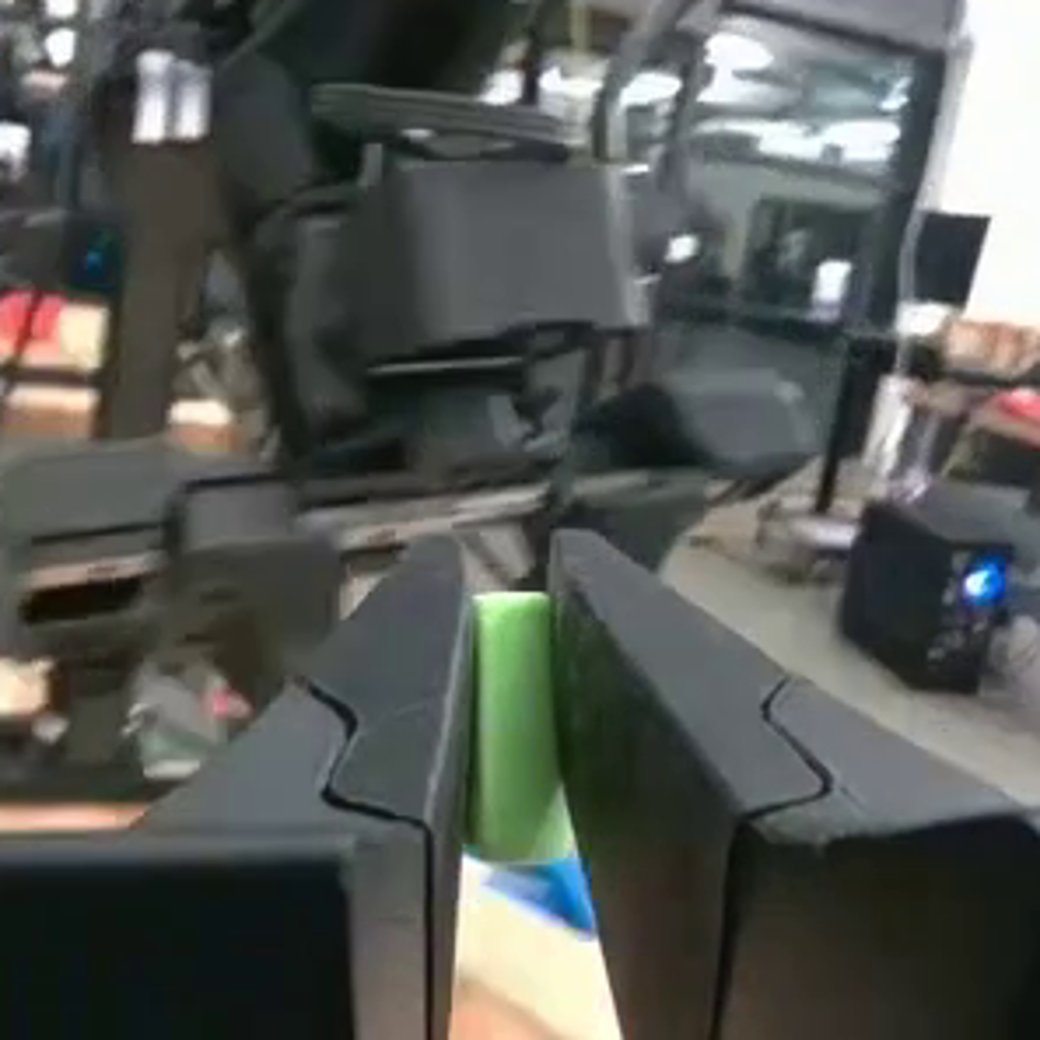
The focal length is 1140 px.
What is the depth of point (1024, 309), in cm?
390.3
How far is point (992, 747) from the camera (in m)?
2.98
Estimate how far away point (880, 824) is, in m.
0.06
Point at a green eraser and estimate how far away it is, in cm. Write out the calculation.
Pixel: (520, 824)
Edges: (521, 593), (521, 863)
Apparent size = 863 - 593 = 270 px
Actual size ~ 2.2 cm
Depth = focal length * actual size / apparent size = 1140 * 2.2 / 270 = 9.3 cm
